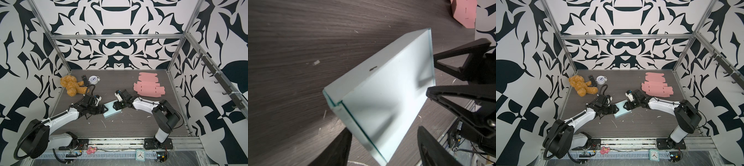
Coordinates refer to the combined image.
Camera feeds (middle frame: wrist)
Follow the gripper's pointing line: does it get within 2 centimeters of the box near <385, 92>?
no
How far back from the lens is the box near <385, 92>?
Approximately 9.3 centimeters.
